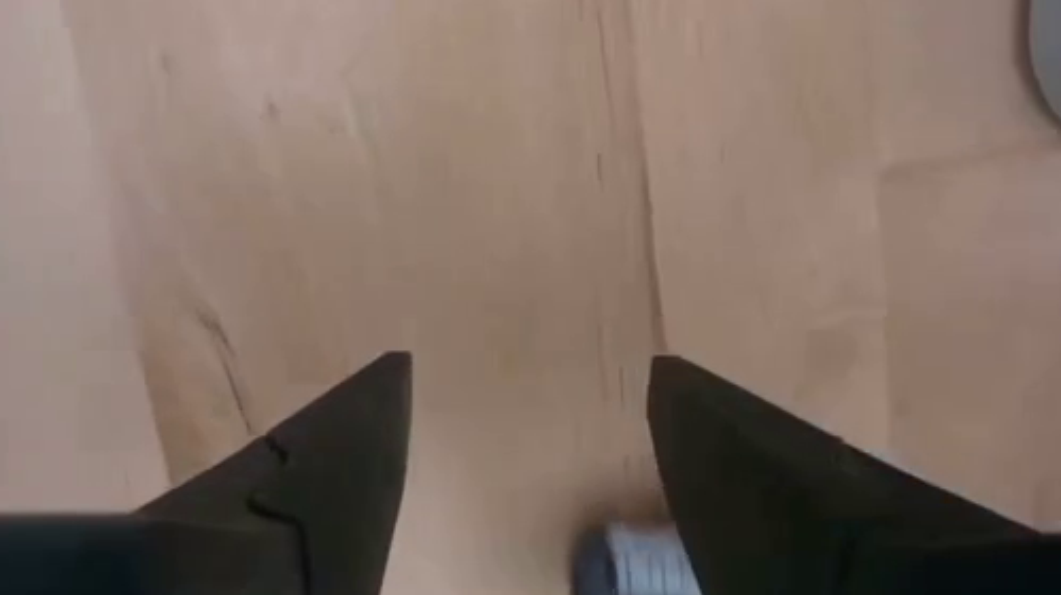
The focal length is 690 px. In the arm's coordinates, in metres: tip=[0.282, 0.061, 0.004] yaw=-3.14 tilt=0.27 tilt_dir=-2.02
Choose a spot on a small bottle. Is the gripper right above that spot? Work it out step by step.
Small bottle: pixel (641, 576)
Where the gripper would land: (526, 355)
Offset right in the picture ≈ 0.022 m
Offset up in the picture ≈ -0.043 m
Picture right, in the arm's axes = (cos(yaw), sin(yaw)) = (cos(-3.14), sin(-3.14)) = (-1.000, -0.002)
Picture up, in the arm's axes = (-sin(yaw), cos(yaw)) = (0.002, -1.000)
Move = offset right × picture right + offset up × picture up = 0.022 × (-1.000, -0.002) + (-0.043) × (0.002, -1.000) = (-0.022, 0.043) m
New position = tip + move = (0.282, 0.061) + (-0.022, 0.043) = (0.260, 0.104) m
Distance to move = √((-0.022)² + 0.043²) = 0.048 m
Lined up (within 0.02 m)? 0.048 ≥ 0.02, so no
